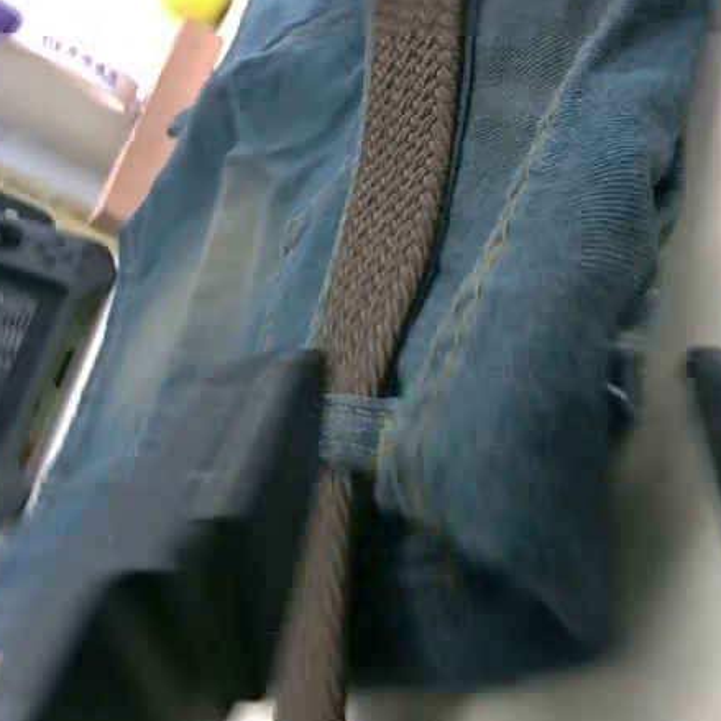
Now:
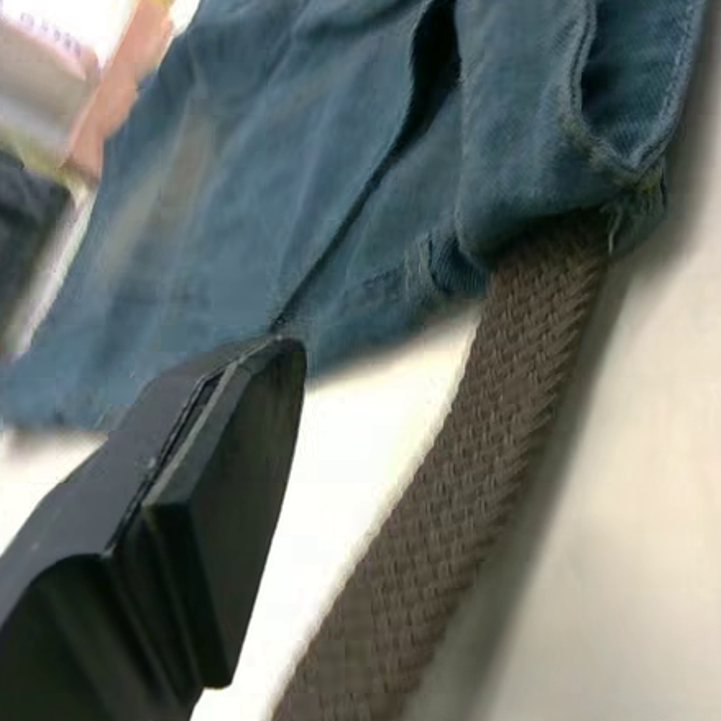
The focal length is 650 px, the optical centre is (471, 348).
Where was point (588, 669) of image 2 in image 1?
out of view
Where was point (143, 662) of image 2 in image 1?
on the gripper
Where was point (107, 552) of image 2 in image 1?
on the gripper
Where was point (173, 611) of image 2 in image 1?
on the gripper
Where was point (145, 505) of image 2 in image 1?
on the gripper
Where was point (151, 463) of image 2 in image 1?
on the gripper
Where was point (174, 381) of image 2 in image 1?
on the gripper
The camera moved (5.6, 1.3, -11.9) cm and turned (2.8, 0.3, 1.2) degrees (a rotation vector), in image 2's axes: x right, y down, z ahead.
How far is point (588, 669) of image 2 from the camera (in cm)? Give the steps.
In image 1: out of view, so can't triangulate
Estimated depth: about 11.5 cm
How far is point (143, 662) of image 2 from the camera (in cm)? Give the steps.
In image 1: it moves with the camera, so can't triangulate
Estimated depth: about 6.1 cm
